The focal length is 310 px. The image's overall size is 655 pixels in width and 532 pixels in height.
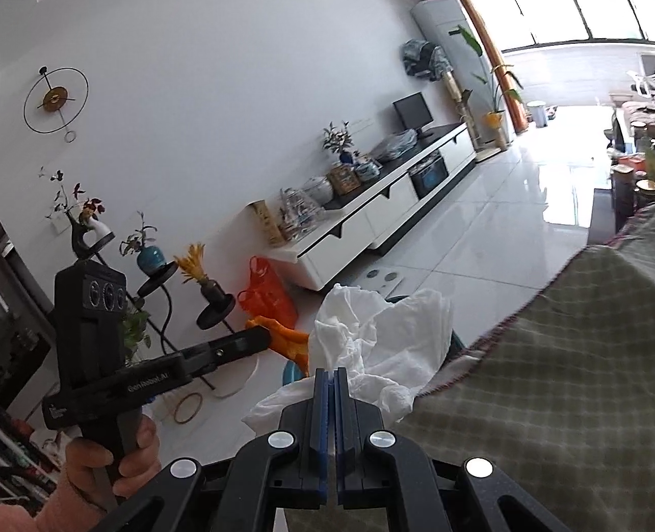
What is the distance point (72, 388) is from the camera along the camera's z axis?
14.0 centimetres

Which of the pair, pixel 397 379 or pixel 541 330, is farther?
pixel 541 330

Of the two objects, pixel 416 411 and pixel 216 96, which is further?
pixel 216 96

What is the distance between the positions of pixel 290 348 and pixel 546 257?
144.0cm

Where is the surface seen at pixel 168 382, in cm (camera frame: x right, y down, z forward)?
(-9.4, 6.6, 15.8)

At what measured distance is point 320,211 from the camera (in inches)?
69.32

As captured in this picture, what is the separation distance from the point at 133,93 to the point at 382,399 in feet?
6.127

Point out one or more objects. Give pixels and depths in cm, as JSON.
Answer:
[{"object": "green patterned cloth", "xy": [588, 355], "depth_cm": 13.9}, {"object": "peel", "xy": [290, 340], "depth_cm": 21.8}, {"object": "crumpled white tissue", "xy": [384, 329], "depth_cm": 15.4}]

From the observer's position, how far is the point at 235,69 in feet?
5.184

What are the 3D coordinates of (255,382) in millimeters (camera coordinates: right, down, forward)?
(-361, 571, 1448)

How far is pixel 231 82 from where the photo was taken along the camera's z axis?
5.180ft

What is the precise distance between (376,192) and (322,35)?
1336 millimetres

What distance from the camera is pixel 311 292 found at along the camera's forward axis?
184.3 cm

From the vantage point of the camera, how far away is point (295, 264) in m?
1.592

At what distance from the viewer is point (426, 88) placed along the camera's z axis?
252.0 centimetres

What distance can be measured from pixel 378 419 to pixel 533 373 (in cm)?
12.9

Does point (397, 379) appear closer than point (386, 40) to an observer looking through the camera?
Yes

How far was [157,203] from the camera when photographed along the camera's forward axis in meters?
1.432
